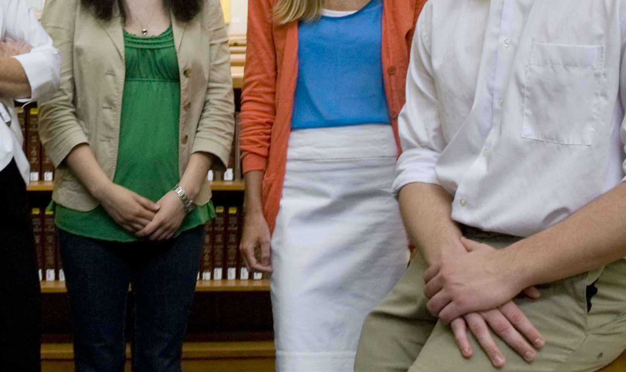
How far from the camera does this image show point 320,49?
2.12 meters

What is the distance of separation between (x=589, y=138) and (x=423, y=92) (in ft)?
1.26

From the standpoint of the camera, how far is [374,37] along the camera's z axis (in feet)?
6.93

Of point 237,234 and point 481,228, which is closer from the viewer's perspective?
point 481,228

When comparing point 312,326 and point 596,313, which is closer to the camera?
point 596,313

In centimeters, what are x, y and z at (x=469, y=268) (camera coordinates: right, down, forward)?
(26, 13, 164)

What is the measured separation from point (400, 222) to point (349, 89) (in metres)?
0.33

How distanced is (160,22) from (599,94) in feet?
3.55

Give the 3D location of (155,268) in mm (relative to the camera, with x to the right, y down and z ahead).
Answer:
(-382, 202, 2247)

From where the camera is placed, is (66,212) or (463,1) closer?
(463,1)

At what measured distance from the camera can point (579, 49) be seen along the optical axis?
1.60 m

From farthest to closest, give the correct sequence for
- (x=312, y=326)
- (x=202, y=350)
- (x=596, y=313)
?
1. (x=202, y=350)
2. (x=312, y=326)
3. (x=596, y=313)

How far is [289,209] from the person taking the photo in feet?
7.02

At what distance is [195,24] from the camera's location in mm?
2253

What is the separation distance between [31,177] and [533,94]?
2421mm

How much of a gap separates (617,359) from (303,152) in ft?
2.45

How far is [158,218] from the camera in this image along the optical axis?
7.08 feet

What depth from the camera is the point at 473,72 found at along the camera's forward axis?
175cm

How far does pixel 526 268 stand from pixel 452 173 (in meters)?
0.26

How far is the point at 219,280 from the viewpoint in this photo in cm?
370

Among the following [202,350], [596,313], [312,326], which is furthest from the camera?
[202,350]

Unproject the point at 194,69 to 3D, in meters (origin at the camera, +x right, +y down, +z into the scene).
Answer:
(-0.29, -0.28, 2.24)

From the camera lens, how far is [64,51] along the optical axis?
220cm
